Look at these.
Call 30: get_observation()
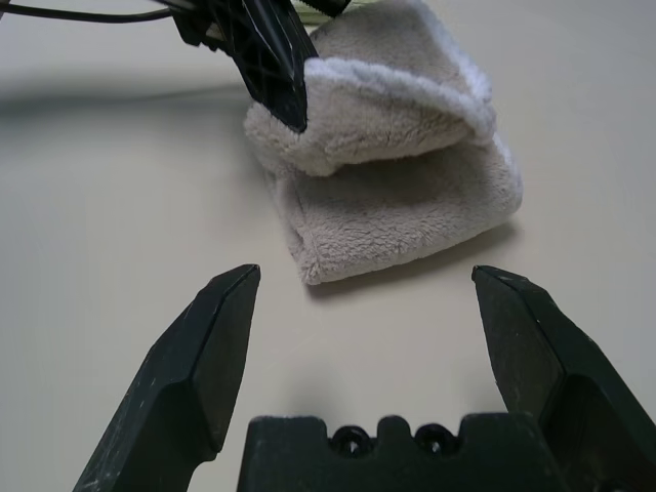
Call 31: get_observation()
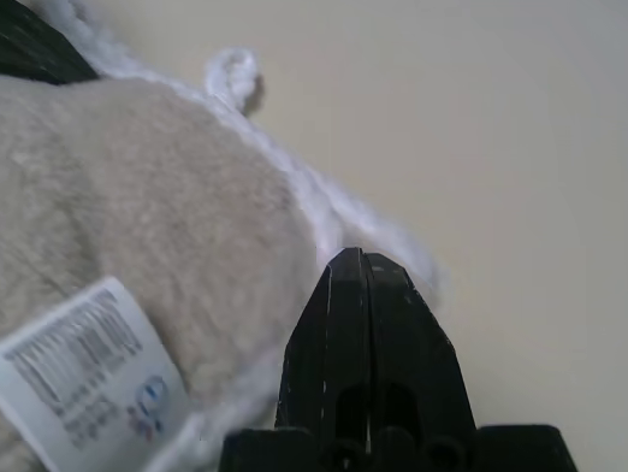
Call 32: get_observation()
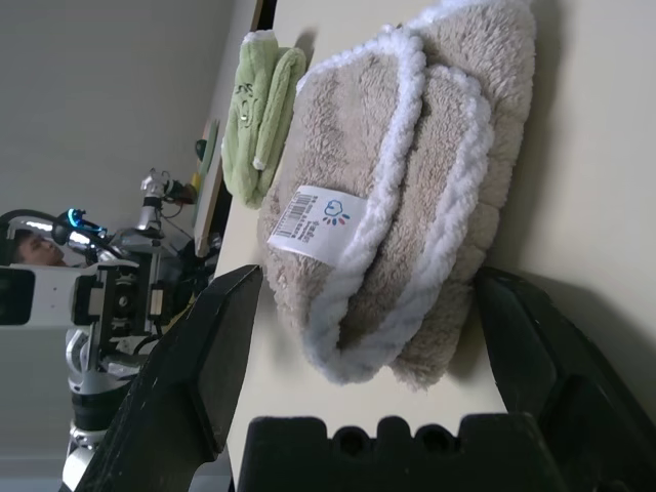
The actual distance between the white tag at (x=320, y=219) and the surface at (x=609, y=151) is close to eighty-five millimetres.
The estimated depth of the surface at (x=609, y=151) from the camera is one hundred five millimetres.
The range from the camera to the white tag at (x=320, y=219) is one hundred thirty-eight millimetres.
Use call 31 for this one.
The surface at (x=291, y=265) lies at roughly one hundred twenty-seven millimetres from the camera.
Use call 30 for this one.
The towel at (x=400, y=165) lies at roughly two hundred fourteen millimetres from the camera.
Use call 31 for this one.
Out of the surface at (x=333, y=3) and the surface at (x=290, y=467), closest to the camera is the surface at (x=290, y=467).
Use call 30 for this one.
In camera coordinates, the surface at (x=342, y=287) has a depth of two hundred five millimetres.
